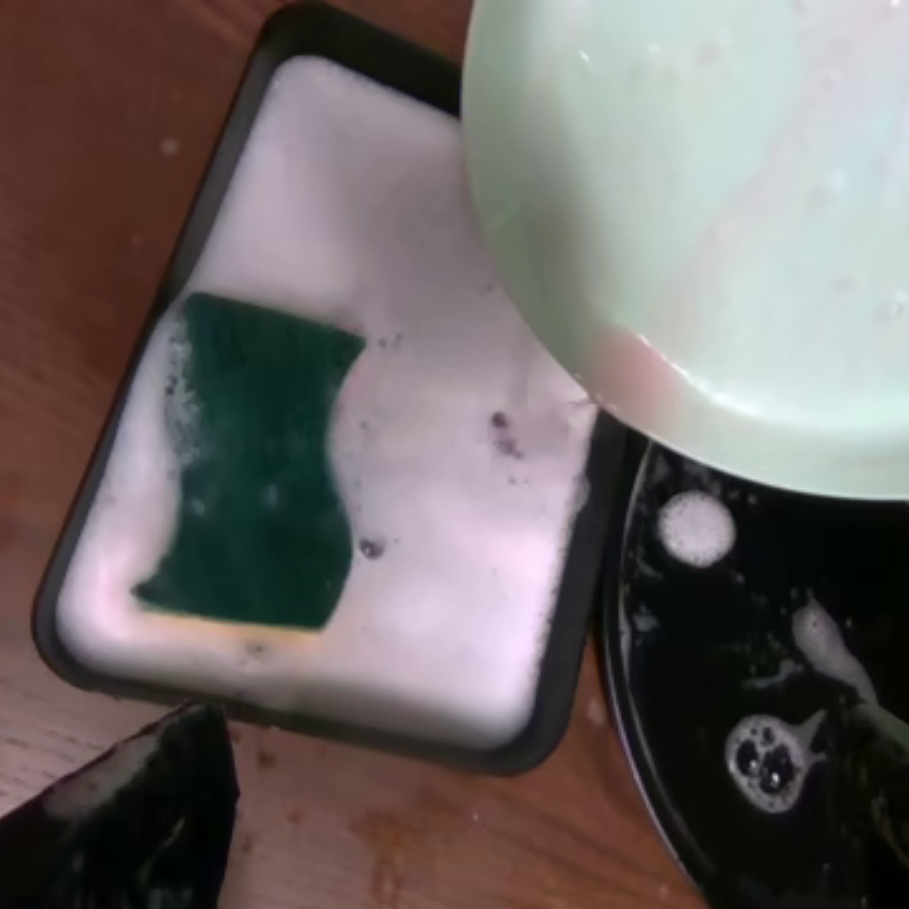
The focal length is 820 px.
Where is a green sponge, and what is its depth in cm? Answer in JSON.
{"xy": [258, 455], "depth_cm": 29.6}
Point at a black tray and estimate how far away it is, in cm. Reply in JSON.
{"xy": [733, 660], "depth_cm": 38.3}
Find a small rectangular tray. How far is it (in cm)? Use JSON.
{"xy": [99, 629], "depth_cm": 27.7}
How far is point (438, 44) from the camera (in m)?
0.382
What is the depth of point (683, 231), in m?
0.195
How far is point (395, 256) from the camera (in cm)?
34.3
